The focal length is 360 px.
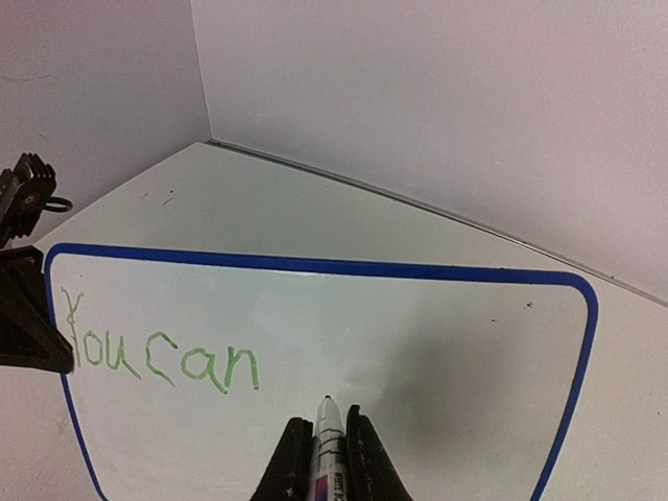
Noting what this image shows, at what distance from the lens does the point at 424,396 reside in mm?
146

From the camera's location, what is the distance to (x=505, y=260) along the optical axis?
432 mm

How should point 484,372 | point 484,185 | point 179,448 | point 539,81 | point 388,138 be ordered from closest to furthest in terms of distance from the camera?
point 484,372 < point 179,448 < point 539,81 < point 484,185 < point 388,138

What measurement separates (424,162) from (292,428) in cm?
49.5

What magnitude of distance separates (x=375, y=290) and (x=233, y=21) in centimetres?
62.5

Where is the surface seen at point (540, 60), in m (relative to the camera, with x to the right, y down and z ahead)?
(0.253, -0.226, 0.334)

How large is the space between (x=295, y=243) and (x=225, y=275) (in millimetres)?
315

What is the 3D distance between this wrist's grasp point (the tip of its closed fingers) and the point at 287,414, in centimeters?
7.1

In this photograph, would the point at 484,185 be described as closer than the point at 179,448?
No

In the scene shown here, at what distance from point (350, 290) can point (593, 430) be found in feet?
1.006

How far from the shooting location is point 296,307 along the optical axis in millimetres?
151

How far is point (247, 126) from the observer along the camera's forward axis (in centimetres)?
69.1

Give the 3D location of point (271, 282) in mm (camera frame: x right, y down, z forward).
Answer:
(-23, 13, 152)

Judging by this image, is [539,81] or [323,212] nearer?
[539,81]

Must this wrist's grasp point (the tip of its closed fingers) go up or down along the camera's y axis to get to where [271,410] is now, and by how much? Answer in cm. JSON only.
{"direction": "down", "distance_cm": 2.5}

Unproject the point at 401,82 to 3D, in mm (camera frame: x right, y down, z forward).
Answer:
(105, -236, 462)

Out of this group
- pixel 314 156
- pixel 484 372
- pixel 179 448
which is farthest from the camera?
pixel 314 156

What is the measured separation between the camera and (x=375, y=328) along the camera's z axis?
0.481 feet

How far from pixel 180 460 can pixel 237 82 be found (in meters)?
0.653

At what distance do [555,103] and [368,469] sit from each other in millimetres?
454

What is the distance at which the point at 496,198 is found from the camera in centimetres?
47.8

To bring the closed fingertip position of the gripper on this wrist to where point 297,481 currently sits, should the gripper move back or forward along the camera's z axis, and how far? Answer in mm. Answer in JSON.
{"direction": "back", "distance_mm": 31}

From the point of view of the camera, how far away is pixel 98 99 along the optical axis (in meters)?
0.515

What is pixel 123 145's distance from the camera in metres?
0.598

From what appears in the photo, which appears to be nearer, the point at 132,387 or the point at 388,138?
the point at 132,387

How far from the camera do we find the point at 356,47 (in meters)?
0.466

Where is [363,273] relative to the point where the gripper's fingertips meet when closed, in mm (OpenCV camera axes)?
(13, -42, 51)
